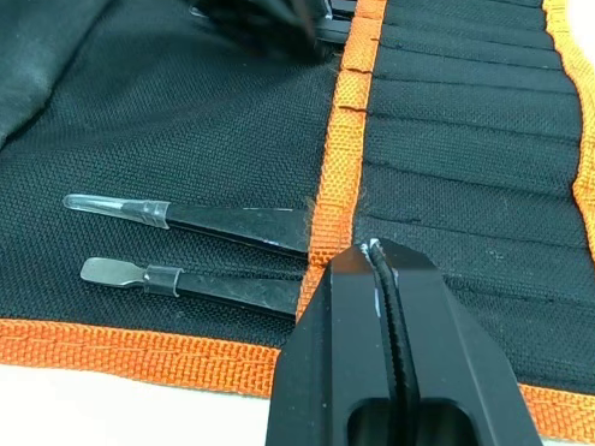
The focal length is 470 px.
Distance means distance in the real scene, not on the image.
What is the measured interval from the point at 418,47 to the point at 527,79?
0.119ft

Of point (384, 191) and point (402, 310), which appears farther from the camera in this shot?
point (384, 191)

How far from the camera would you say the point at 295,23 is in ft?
0.416

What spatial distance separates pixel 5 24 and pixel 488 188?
16.1cm

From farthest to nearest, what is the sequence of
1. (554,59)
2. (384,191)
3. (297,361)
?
(554,59)
(384,191)
(297,361)

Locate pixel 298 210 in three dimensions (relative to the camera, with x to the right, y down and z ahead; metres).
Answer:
(0.001, -0.003, 0.115)

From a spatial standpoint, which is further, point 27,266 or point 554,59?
point 554,59

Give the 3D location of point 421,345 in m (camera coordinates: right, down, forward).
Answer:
(0.017, 0.016, 0.062)

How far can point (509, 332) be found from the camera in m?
0.096

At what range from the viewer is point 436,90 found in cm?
14.0

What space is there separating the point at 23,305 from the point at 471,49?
15.1 centimetres

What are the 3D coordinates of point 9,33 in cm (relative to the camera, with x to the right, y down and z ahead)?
(-9.3, -6.2, 15.7)

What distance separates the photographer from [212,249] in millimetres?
111

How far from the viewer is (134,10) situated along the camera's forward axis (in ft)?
0.533

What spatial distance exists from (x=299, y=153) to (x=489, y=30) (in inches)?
3.64

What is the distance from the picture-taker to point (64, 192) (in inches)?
4.81

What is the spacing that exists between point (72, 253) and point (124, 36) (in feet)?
0.257

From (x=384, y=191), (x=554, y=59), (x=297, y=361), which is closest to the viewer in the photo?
(x=297, y=361)

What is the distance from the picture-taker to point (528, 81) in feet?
0.474

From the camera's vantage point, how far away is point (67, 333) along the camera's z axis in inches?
4.02

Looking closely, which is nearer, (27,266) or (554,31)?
(27,266)

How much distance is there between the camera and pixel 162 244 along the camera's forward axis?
0.372 feet

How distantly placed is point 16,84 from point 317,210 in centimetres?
10.1
